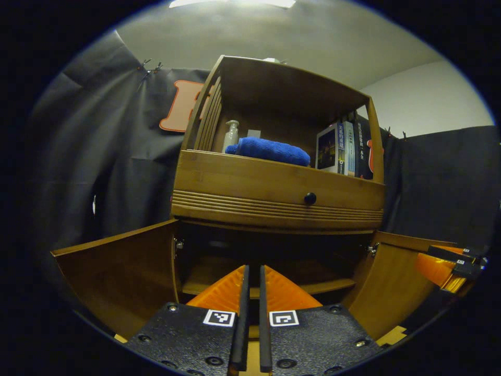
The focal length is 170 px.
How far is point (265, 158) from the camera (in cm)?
34.9
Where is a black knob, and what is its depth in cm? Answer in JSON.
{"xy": [310, 198], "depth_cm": 31.8}
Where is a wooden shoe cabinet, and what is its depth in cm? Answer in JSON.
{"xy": [278, 182], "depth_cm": 32.2}
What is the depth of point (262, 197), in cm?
31.5
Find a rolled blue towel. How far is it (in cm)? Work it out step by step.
Position in the image: (269, 150)
Edge pixels: (235, 144), (309, 156)
Span in the image = √((309 - 235)² + (156 - 144)²) = 75 px
Real span ≈ 16.8 cm
Depth = focal length · real span / span in the image = 170 · 16.8 / 75 = 38.1 cm
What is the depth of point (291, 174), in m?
0.326
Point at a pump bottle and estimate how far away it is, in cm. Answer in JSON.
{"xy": [231, 136], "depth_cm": 53.4}
